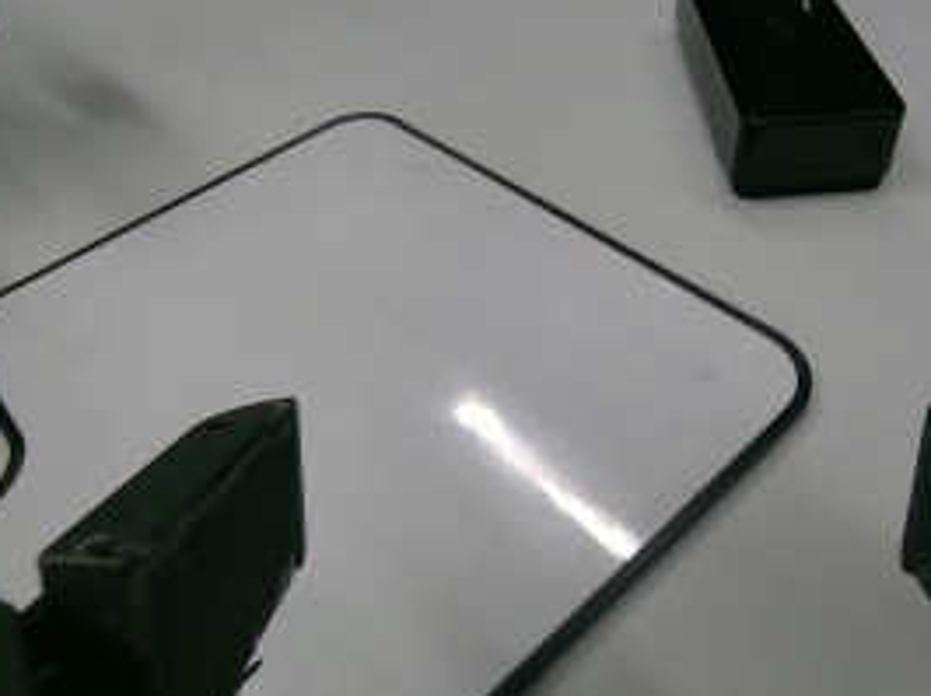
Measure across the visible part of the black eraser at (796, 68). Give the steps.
True size ≈ 5.2 cm
Edges: (705, 100), (863, 45)
Size in the image = √((863 − 705)² + (100 − 45)²) = 167 px
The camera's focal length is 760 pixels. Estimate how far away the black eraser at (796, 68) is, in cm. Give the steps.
Distance = focal length × true size / size in the image = 760 × 5.2 / 167 = 23.7 cm
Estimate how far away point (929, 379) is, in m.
0.186
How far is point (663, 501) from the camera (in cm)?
16.9
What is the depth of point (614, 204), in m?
0.244
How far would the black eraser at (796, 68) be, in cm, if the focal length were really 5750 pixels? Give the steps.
Distance = focal length × true size / size in the image = 5750 × 5.2 / 167 = 179.0 cm
